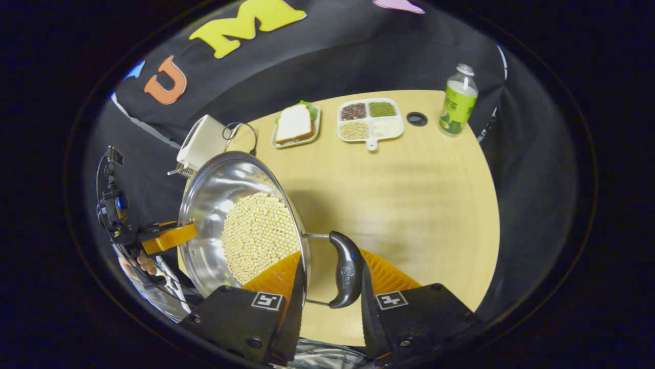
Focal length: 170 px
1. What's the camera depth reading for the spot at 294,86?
approx. 498 millimetres
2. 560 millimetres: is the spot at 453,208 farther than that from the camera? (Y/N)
N
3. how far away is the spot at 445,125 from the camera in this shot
approx. 271 millimetres
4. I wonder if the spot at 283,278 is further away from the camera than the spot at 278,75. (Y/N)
N
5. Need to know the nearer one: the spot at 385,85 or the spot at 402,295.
the spot at 402,295
